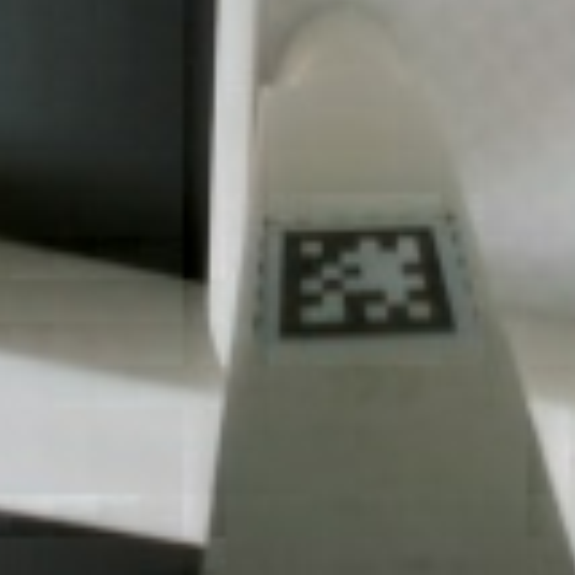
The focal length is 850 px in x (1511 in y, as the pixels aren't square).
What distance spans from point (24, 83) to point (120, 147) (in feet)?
0.072

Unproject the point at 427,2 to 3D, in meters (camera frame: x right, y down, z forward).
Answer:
(0.029, -0.034, 0.178)

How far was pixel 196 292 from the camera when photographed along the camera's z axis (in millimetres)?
186

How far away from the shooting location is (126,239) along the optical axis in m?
0.195

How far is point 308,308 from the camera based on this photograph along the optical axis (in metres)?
0.093

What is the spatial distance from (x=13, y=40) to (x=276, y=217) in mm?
101

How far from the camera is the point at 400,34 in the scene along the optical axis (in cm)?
17.9

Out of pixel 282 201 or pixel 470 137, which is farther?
pixel 470 137

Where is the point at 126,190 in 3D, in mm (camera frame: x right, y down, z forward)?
(-36, -12, 193)

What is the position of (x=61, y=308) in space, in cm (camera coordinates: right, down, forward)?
(-4.6, 0.2, 17.7)

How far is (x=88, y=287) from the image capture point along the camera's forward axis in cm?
18.3

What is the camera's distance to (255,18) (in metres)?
0.154

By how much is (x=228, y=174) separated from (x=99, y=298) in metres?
0.038

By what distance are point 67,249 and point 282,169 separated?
9.4 centimetres

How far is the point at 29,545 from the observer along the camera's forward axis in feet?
0.704

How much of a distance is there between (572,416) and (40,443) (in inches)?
4.24

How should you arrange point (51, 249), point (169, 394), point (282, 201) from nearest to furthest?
point (282, 201) → point (169, 394) → point (51, 249)

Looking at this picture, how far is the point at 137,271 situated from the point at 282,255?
0.095 meters

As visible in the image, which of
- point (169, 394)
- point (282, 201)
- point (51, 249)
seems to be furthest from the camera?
point (51, 249)

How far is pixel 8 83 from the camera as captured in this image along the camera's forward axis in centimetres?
18.8

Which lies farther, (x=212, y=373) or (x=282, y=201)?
(x=212, y=373)

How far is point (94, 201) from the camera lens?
7.62 inches
